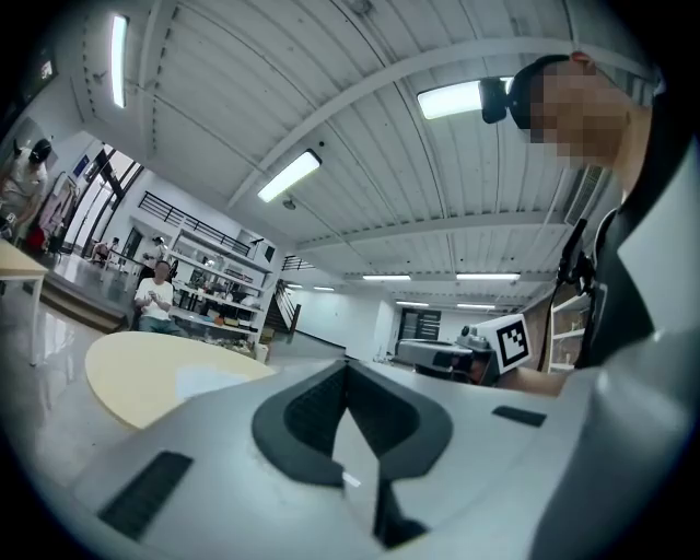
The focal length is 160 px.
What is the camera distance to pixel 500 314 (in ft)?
15.020

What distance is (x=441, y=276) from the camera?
3643 mm

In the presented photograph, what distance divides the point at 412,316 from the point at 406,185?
16.929 ft

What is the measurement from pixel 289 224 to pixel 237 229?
5.782 m

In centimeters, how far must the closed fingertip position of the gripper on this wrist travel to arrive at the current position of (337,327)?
581.1

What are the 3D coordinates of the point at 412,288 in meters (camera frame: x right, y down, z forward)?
(2.121, 0.273, 5.179)

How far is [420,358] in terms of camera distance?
0.633ft

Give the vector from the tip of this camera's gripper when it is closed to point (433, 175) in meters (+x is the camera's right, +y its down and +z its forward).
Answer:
(0.919, -1.186, 1.384)

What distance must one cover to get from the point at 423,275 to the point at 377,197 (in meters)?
2.565

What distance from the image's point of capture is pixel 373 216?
8.027 feet

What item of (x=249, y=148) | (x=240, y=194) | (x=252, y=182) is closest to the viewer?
(x=249, y=148)

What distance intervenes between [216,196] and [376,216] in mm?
3051

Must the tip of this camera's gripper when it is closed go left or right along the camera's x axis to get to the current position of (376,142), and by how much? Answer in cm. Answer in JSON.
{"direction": "right", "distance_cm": 27.3}

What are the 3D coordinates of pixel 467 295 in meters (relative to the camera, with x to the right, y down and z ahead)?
(3.807, 0.510, 4.575)

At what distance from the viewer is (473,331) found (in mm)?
213

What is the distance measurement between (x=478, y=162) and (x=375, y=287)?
4.467 meters

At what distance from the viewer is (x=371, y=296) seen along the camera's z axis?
537.4 cm

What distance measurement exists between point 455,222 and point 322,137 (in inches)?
76.14

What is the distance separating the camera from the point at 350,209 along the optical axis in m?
2.422

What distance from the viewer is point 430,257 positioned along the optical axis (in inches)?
124.57

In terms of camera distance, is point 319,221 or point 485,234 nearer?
point 485,234

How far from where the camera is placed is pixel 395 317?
582.6cm

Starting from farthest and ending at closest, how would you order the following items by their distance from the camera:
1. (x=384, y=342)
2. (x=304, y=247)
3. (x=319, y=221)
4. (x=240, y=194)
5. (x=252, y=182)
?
(x=384, y=342) > (x=304, y=247) > (x=319, y=221) > (x=240, y=194) > (x=252, y=182)

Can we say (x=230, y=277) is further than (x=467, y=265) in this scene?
No

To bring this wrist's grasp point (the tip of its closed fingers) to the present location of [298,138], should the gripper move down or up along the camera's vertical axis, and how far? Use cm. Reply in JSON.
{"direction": "up", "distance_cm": 139.9}

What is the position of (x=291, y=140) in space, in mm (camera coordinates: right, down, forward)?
(-550, -1360, 1276)

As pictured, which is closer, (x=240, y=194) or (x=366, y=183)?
(x=366, y=183)
